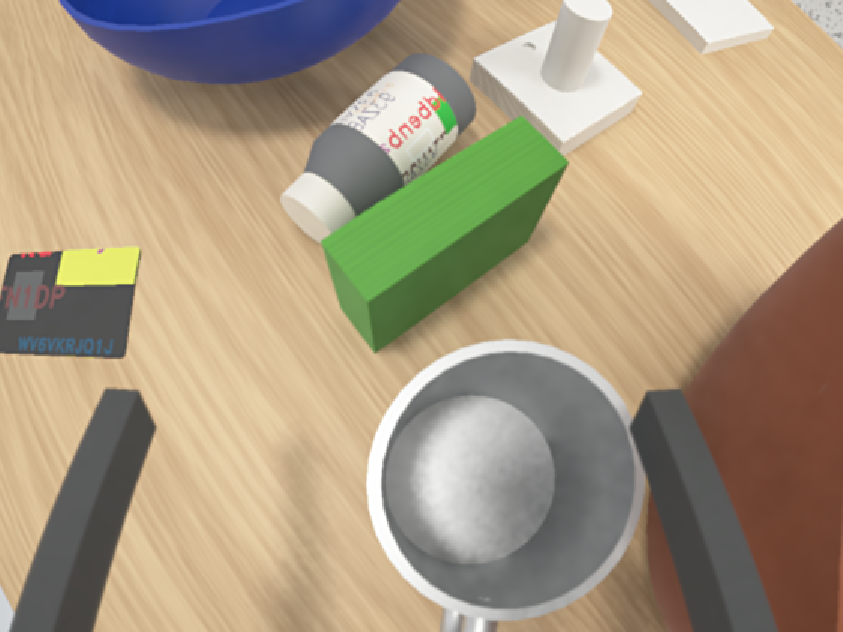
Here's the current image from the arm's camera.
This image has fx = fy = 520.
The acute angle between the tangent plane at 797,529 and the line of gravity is 1°.
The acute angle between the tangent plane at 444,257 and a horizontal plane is 89°.
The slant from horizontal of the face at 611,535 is 90°.
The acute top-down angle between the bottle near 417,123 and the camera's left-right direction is 53°.
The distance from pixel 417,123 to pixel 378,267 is 79 mm.
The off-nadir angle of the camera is 18°.
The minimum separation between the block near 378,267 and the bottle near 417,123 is 16 mm.
